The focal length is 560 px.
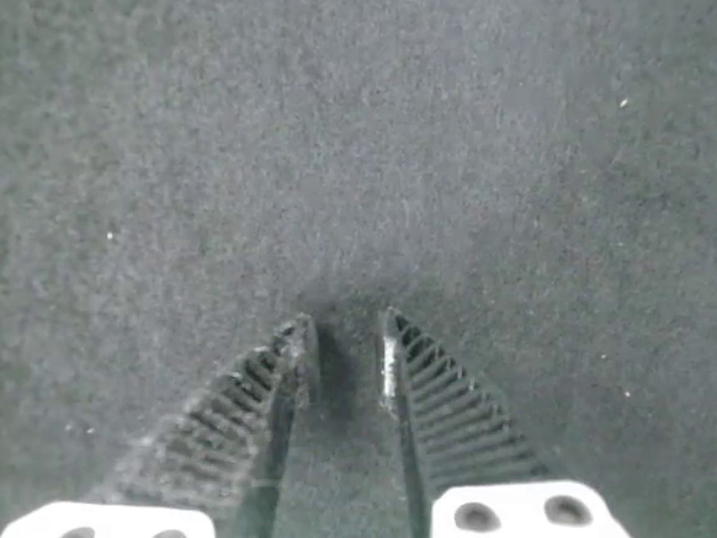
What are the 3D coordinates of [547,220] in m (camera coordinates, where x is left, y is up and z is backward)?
(-0.044, 0.011, -0.129)

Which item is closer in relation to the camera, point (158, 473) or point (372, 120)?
point (158, 473)

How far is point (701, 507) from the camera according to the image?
141 mm

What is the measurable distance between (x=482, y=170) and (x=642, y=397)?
68 mm

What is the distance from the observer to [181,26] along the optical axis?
11.8cm

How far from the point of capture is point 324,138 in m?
0.12

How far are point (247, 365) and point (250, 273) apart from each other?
2.4 cm

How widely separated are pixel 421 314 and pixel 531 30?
0.225 feet

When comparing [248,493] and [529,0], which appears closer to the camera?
[248,493]

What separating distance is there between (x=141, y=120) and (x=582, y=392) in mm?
118

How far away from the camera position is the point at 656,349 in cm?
13.5

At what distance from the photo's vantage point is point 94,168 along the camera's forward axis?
0.12 metres

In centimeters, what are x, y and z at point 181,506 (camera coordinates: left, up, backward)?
(2.4, -3.3, -7.8)

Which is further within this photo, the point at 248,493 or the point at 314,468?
the point at 314,468

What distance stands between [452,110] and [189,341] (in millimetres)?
78

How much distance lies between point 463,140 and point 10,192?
0.10 metres

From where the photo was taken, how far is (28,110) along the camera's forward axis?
117 mm

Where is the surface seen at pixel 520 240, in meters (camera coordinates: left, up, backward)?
(-0.037, 0.007, -0.129)

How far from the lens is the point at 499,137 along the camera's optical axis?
0.415 feet

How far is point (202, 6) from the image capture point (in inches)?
4.63

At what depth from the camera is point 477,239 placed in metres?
0.13
